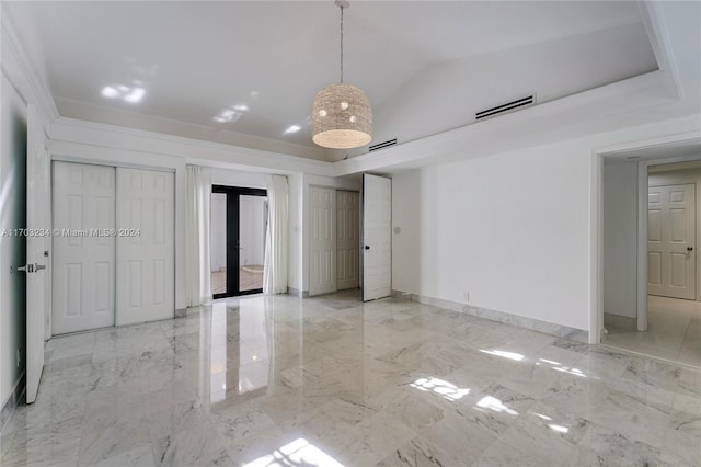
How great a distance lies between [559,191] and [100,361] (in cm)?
563

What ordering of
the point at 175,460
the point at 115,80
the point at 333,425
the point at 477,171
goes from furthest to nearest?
the point at 477,171 → the point at 115,80 → the point at 333,425 → the point at 175,460

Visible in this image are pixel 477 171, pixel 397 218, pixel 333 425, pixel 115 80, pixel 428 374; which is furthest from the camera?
pixel 397 218

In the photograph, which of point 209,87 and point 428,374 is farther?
point 209,87

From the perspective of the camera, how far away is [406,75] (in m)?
4.75

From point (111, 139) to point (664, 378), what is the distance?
22.0ft

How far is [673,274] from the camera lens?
5848 millimetres

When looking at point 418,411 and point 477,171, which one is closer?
point 418,411

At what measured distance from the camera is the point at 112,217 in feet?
14.1

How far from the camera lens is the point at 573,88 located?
3.29 metres

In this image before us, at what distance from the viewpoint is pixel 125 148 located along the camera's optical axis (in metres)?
4.27

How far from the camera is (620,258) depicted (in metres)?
4.35

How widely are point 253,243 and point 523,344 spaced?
5046 mm

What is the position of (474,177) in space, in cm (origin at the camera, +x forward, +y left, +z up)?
(491, -195, 89)

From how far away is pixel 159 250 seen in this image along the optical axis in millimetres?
4625

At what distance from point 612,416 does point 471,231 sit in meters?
3.01

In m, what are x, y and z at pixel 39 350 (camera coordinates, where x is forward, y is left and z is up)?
(2.74, 2.72, -1.02)

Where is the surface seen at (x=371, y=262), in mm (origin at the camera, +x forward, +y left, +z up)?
(5855, -400, -544)

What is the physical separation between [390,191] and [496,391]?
4218 millimetres

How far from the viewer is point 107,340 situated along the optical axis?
3.80 metres

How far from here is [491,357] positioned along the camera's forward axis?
3312 mm

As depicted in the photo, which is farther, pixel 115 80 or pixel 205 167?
pixel 205 167

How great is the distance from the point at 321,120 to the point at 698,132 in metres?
3.70
